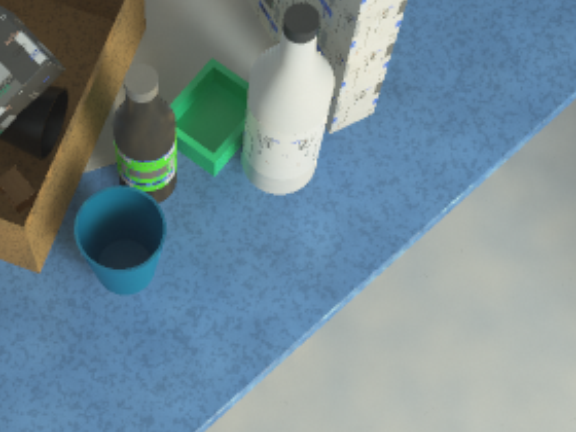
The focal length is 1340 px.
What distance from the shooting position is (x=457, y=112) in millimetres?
1435

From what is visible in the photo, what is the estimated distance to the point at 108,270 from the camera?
1.230m

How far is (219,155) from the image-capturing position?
136.0cm

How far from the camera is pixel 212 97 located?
55.81 inches

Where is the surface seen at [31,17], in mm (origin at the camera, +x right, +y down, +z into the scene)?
(-277, -217, 1437)

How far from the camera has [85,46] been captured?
56.27 inches

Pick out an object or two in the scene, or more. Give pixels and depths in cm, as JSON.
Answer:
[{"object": "block", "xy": [17, 190], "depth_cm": 134.3}, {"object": "tray", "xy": [210, 116], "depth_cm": 141.0}, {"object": "bottle", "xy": [145, 136], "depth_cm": 122.9}]

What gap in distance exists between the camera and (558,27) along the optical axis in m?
1.478

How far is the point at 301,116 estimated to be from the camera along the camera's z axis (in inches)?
47.83

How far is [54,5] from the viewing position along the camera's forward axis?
1445 mm
